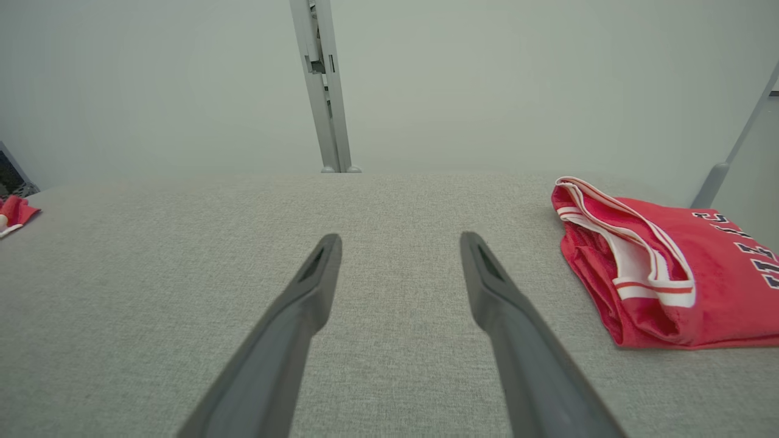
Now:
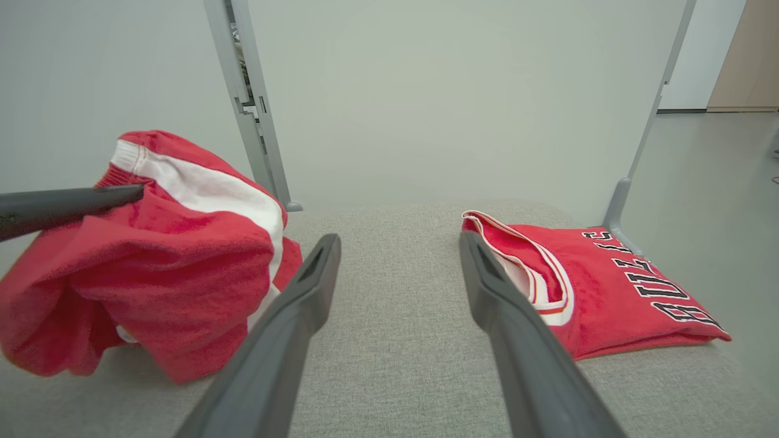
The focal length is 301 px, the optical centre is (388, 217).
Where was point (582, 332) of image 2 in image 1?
[705, 319]
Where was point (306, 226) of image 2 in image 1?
[377, 186]
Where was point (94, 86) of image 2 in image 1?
[173, 42]
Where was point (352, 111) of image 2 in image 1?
[421, 72]
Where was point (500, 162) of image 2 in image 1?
[579, 135]
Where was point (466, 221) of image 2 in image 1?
[558, 189]
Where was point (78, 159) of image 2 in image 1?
[158, 114]
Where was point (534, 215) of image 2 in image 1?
[629, 191]
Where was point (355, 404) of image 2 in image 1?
[444, 364]
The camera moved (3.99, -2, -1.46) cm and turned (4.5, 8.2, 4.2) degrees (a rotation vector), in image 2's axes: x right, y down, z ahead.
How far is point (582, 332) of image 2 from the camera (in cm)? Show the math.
In image 1: (705, 319)
Lens distortion: too large to triangulate
Depth by eye: about 23.8 cm
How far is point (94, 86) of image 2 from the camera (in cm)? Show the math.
In image 1: (173, 42)
Lens distortion: too large to triangulate
Depth by eye: about 62.1 cm
